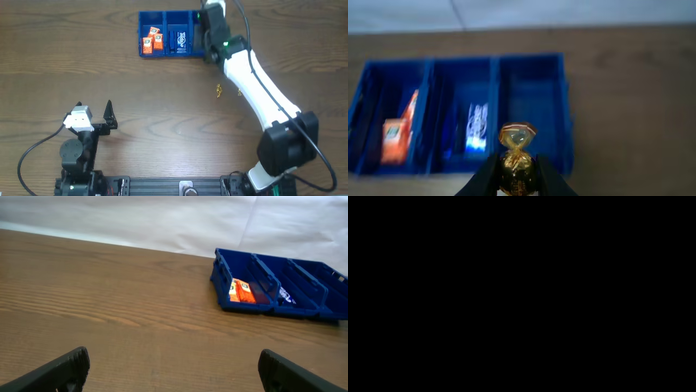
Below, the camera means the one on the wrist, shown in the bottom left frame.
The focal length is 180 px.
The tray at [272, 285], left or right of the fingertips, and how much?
191 millimetres right

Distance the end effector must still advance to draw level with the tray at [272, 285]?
approximately 268 millimetres

